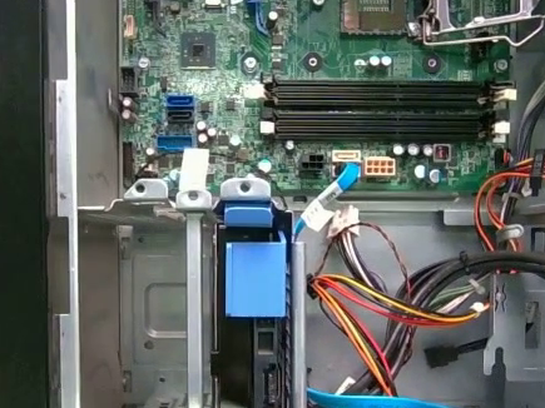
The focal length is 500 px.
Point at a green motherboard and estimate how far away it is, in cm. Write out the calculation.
Location: (236, 33)
Endpoints: (122, 73), (508, 73)
Span in the image = 508 - 122 = 386 px
Physical span ≈ 24.2 cm
Depth = focal length · physical span / span in the image = 500 · 24.2 / 386 = 31.3 cm
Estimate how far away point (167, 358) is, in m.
0.329
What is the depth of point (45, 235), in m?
0.156
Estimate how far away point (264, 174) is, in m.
0.310
